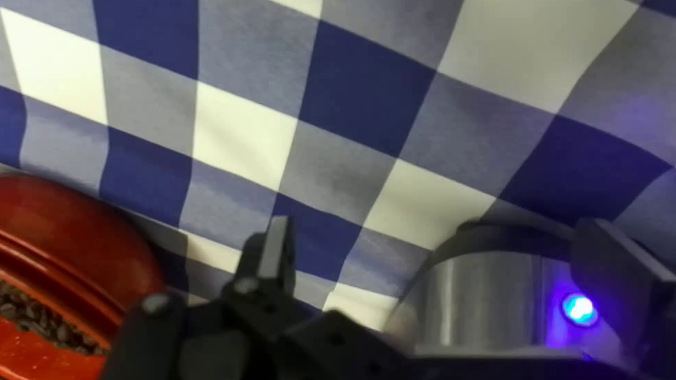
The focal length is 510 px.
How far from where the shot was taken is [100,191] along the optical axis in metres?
0.25

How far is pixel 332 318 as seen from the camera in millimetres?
97

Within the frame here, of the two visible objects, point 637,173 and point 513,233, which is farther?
point 513,233

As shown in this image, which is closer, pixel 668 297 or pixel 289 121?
pixel 668 297

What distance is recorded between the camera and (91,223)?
0.785ft

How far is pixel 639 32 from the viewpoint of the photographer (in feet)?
0.44

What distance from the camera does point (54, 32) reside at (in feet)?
0.63

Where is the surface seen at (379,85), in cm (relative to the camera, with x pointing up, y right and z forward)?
(3.5, 1.4, 16.9)

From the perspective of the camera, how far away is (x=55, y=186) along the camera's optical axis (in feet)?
0.81

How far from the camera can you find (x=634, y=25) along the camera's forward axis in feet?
0.44

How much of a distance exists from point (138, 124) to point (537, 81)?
159 mm

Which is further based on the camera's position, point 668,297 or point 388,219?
point 388,219

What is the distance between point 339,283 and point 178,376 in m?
0.17

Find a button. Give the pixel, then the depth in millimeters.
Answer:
(580,309), 159 millimeters

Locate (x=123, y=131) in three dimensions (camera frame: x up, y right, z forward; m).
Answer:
(0.026, -0.094, 0.222)

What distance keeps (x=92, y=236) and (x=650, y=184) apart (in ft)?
0.75

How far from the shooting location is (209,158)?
21.9 centimetres
